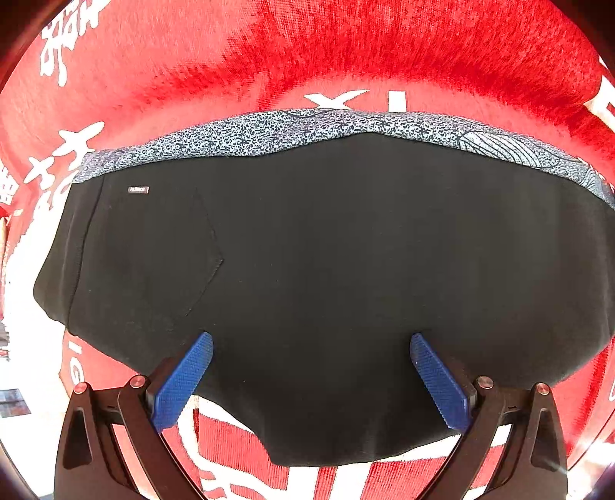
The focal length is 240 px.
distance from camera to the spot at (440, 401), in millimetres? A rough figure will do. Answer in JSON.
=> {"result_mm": 66}
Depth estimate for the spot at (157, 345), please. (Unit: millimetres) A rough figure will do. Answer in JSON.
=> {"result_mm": 134}
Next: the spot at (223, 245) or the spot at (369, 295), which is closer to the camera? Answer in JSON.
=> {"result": "spot at (369, 295)"}
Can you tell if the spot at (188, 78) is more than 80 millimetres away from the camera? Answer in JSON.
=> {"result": true}
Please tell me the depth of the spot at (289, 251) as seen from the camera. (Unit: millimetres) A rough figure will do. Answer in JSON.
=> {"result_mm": 130}
